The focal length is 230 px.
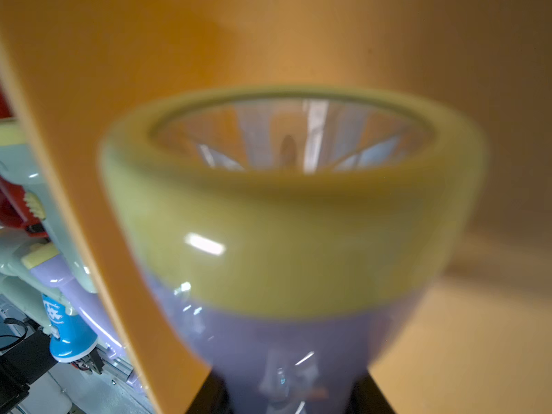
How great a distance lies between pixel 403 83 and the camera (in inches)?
2.96

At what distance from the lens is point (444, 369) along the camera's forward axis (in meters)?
0.110

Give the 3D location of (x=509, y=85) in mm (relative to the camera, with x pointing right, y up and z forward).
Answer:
(66, 32, 65)

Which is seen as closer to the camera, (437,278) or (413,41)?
(413,41)

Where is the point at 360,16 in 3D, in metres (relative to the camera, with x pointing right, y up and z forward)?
(0.026, 0.054, 0.072)

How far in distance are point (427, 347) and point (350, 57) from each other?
122 millimetres

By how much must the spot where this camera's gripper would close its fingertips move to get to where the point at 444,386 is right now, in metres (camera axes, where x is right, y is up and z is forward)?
(0.084, -0.033, 0.021)

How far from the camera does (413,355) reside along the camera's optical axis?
0.369 feet

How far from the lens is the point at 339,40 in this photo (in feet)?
0.249

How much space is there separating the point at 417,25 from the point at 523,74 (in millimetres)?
31

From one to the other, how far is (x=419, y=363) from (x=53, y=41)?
0.171m

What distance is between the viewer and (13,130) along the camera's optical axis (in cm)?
12.9

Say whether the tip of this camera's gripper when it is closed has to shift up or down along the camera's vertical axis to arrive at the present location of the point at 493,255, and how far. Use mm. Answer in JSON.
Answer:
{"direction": "up", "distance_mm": 37}

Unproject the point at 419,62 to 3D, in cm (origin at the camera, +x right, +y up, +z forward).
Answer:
(4.4, 4.1, 7.1)

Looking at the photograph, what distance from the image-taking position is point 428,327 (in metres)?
0.104

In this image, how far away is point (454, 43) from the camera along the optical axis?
67mm

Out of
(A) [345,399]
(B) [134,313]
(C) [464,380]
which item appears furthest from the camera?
(C) [464,380]

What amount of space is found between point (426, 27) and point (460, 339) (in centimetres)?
11.6

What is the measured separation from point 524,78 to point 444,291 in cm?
7.3

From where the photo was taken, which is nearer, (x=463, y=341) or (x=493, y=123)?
(x=493, y=123)

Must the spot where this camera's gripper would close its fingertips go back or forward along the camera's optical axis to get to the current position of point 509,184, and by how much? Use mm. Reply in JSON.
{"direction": "back", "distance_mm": 19}

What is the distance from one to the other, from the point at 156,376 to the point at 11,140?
141mm

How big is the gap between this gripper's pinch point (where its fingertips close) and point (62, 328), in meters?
0.336

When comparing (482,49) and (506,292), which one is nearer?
(482,49)

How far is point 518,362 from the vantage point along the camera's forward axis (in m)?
0.095

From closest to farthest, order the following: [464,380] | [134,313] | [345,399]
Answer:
[345,399] < [134,313] < [464,380]

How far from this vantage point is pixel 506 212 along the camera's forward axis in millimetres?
78
